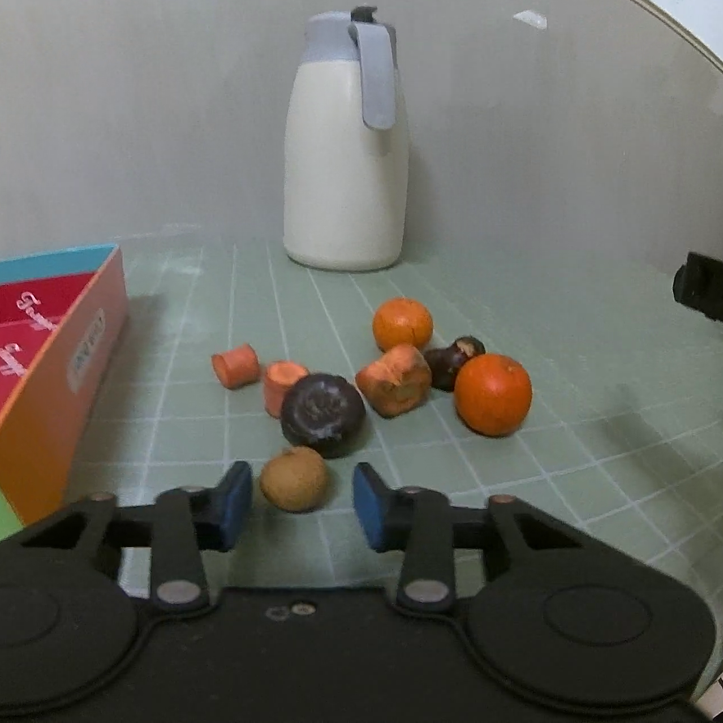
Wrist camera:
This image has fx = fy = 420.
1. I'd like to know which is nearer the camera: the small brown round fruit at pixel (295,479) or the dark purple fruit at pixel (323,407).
The small brown round fruit
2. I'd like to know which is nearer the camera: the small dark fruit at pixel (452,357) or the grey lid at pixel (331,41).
The small dark fruit
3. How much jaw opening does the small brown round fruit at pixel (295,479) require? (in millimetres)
26 millimetres
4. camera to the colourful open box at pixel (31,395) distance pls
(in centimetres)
13.5 centimetres
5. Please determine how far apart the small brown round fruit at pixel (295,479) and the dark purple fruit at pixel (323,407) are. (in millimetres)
43 millimetres
